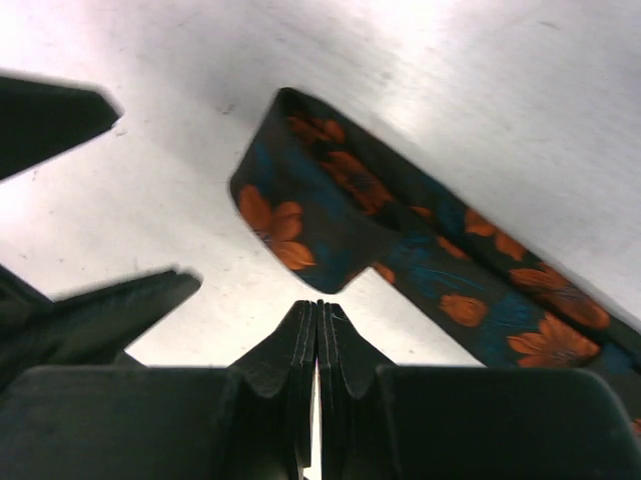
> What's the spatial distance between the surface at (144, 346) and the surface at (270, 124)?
about 268 millimeters
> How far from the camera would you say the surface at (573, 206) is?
about 157 millimeters
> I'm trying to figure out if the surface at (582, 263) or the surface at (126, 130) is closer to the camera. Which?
the surface at (582, 263)
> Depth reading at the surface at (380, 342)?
about 233 millimeters
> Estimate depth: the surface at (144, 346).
about 342 millimeters
